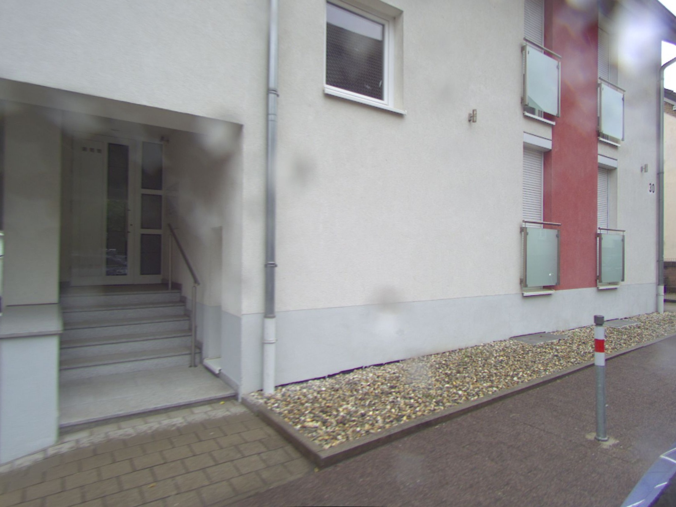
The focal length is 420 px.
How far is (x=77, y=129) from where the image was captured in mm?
6529

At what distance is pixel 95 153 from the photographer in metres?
6.66

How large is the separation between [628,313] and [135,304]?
31.2ft

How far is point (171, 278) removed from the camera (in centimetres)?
679

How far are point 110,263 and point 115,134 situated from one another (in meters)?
2.02

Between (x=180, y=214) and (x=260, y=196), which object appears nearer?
(x=260, y=196)

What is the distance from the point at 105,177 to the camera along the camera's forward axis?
22.1 ft

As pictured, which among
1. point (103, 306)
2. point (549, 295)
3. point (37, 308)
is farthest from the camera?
point (549, 295)

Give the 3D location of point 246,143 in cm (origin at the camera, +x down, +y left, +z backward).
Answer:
(-106, 92, -416)

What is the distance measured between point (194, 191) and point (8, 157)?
2006 millimetres

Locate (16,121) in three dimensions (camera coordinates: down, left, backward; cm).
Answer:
(-141, 358, -465)

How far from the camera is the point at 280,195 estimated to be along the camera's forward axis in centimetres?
440

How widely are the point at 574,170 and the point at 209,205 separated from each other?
258 inches

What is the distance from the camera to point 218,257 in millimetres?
4866

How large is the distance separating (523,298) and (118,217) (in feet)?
22.1

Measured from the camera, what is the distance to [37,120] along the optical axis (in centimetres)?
475

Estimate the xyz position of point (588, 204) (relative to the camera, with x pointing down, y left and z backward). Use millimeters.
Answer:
(-903, -4779, -8011)

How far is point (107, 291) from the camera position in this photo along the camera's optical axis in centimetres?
572

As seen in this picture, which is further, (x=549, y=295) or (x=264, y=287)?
(x=549, y=295)

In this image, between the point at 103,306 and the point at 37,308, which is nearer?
the point at 37,308

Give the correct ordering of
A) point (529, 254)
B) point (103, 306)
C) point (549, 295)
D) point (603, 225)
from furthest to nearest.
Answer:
1. point (603, 225)
2. point (549, 295)
3. point (529, 254)
4. point (103, 306)

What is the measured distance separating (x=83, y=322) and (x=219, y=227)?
2067 millimetres

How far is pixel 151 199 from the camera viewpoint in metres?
7.18
